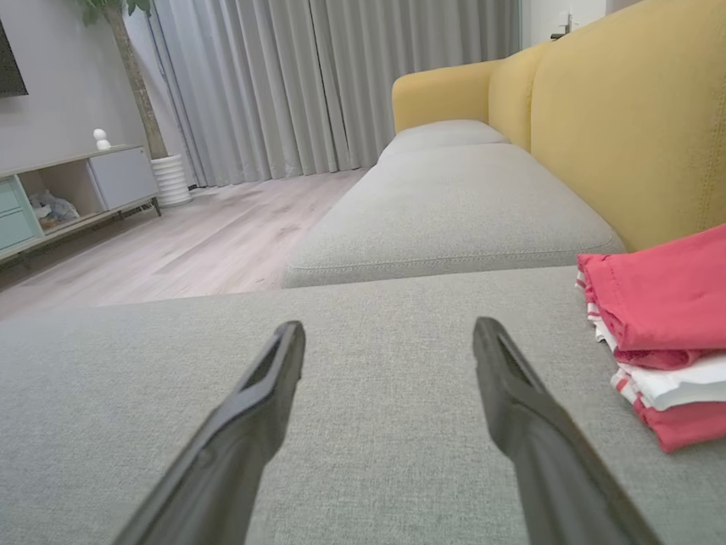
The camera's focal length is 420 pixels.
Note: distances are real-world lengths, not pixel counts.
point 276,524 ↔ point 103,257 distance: 241 centimeters
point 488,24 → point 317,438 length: 371 centimeters
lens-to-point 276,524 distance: 20 centimeters
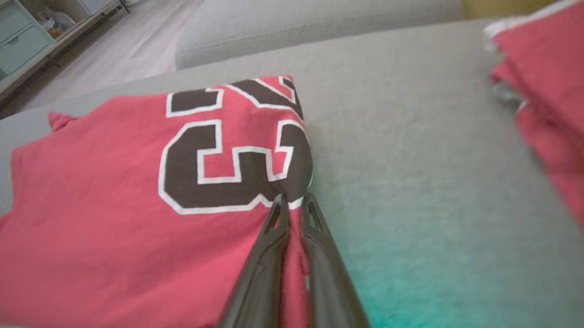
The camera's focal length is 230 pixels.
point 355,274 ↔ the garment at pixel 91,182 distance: 13 centimeters
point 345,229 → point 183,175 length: 8 centimeters
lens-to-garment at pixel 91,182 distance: 11 centimeters
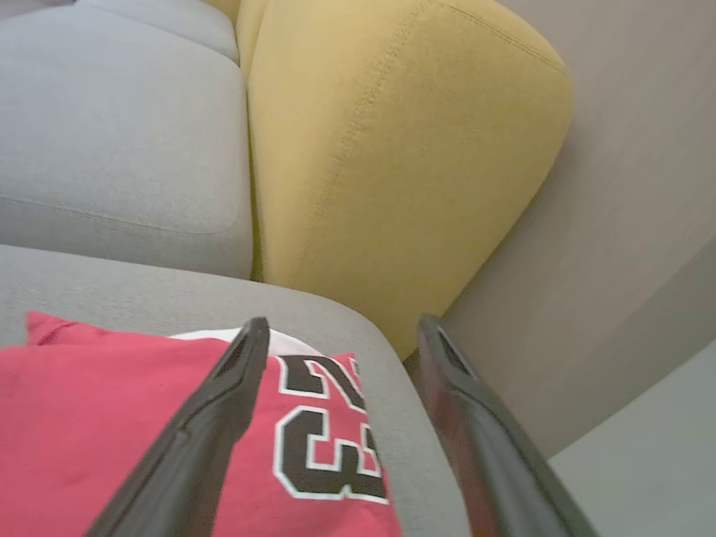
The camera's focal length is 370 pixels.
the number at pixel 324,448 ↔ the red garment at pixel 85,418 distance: 11 centimeters
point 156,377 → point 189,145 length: 52 centimeters
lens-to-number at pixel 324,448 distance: 18 centimeters
